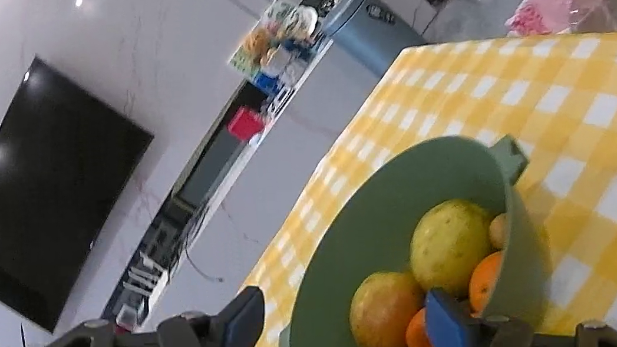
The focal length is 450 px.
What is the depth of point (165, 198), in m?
1.961
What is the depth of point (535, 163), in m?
0.326
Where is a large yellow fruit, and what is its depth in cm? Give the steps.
Location: (451, 237)
Opposite edges: (425, 289), (473, 204)
Apparent size = √((473 - 425)² + (289 - 204)²) = 98 px
True size ≈ 6.5 cm
Depth = focal length · true size / apparent size = 450 · 6.5 / 98 = 29.8 cm
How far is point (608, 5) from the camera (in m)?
0.558
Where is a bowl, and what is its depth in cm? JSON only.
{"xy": [369, 237], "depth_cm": 35.5}
